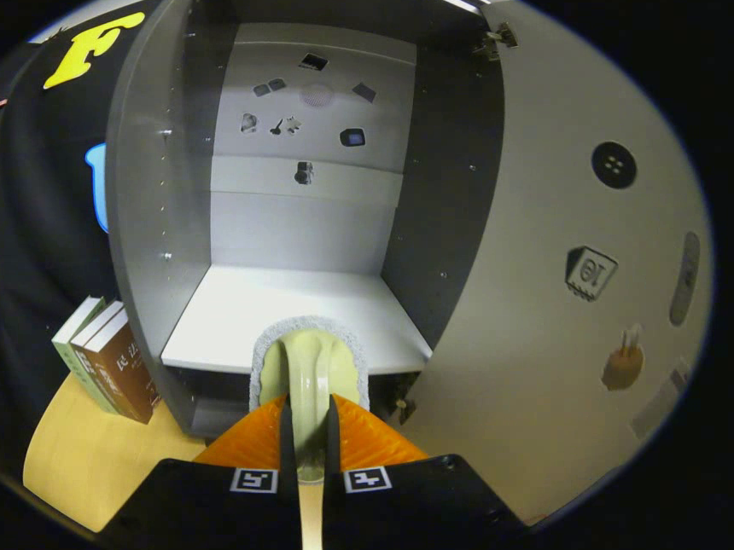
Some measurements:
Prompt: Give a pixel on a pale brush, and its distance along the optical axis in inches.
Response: x=310, y=371, 5.4in

